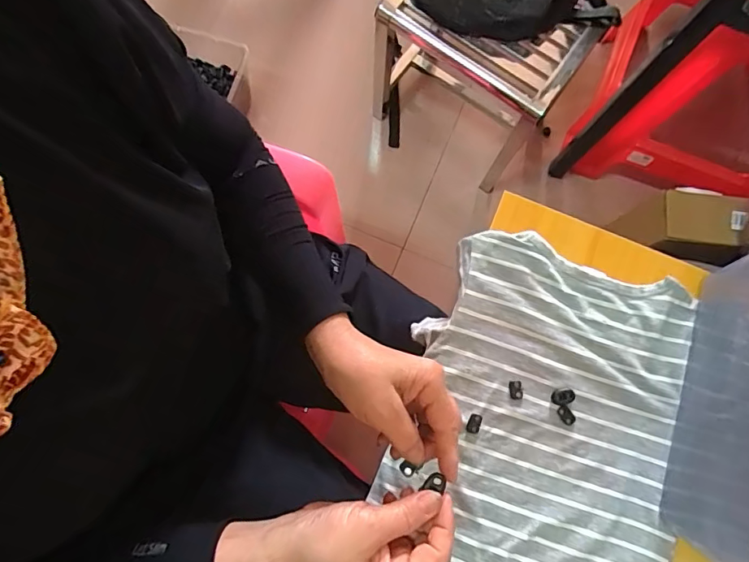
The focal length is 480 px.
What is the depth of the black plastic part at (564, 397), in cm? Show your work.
Edges: (550, 396), (575, 396)
Physical span ≈ 2.4 cm
Span in pixels = 575 - 550 = 25 px
Depth = focal length × physical span / span in pixels = 480 × 2.4 / 25 = 46.1 cm
